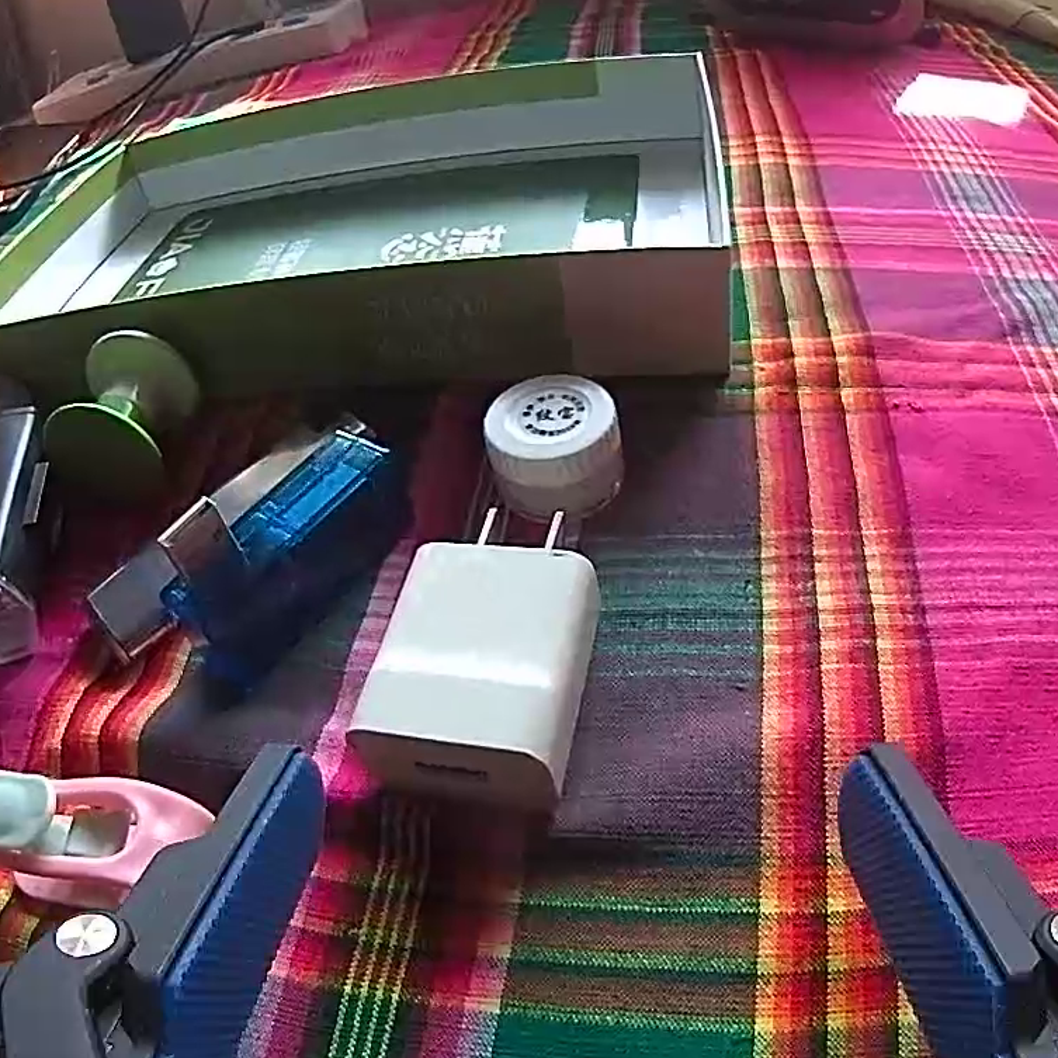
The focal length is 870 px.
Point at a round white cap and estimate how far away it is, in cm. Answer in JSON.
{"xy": [551, 433], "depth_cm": 16.8}
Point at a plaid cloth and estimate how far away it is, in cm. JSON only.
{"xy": [1051, 489], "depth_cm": 16.5}
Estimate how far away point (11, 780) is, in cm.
12.0
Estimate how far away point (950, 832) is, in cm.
8.6
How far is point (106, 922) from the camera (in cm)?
6.9
